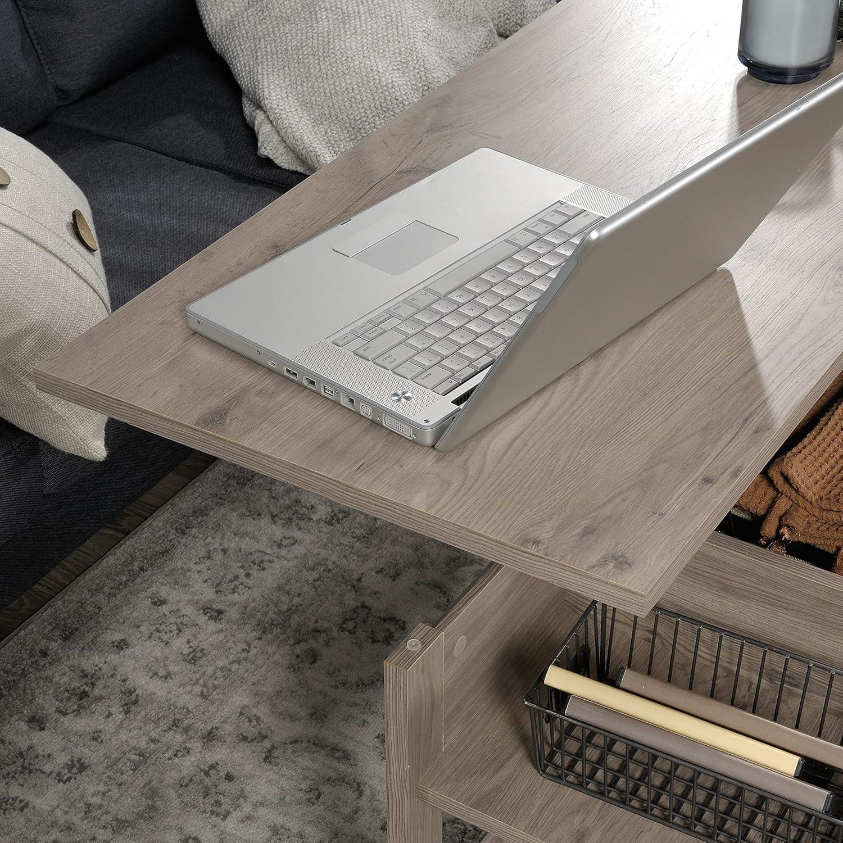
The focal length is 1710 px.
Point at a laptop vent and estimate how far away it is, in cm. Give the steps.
Pixel: (364, 379)
Opposite edges: (302, 352), (431, 406)
Span in the image = √((431 - 302)² + (406 - 352)²) = 140 px
True span ≈ 10.5 cm
Depth = focal length · true span / span in the image = 1710 · 10.5 / 140 = 128.2 cm
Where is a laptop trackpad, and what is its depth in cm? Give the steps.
Pixel: (406, 248)
Opposite edges: (352, 259), (452, 234)
Span in the image = √((452 - 352)² + (259 - 234)²) = 103 px
True span ≈ 8.5 cm
Depth = focal length · true span / span in the image = 1710 · 8.5 / 103 = 141.1 cm
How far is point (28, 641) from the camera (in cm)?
203.2
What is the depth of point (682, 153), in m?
1.544
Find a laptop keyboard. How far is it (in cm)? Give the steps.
Pixel: (470, 305)
Opposite edges: (382, 366), (597, 214)
Span in the image = √((597 - 382)² + (366 - 214)²) = 263 px
True span ≈ 20.4 cm
Depth = focal length · true span / span in the image = 1710 · 20.4 / 263 = 132.6 cm
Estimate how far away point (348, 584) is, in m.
2.093
